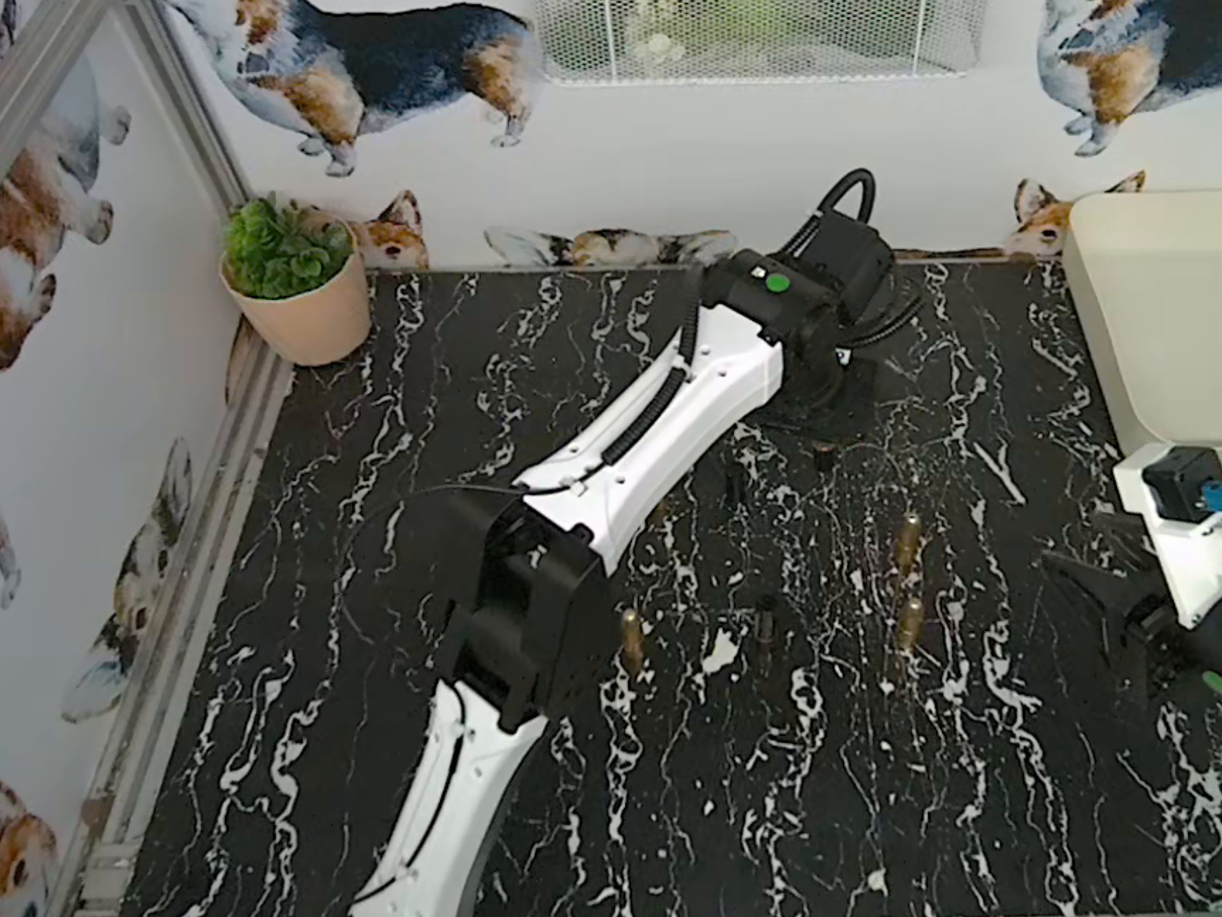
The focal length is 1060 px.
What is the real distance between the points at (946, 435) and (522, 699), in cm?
61.6
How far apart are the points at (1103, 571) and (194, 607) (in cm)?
82.9
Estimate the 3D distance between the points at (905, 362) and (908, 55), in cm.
35.7
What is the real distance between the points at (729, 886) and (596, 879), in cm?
10.3
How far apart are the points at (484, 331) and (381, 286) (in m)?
0.15
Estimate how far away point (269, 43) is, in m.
1.04
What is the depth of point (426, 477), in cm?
106.2
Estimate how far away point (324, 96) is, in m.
1.09
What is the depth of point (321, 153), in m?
1.15
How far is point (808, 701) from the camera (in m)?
0.91
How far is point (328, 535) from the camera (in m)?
1.02
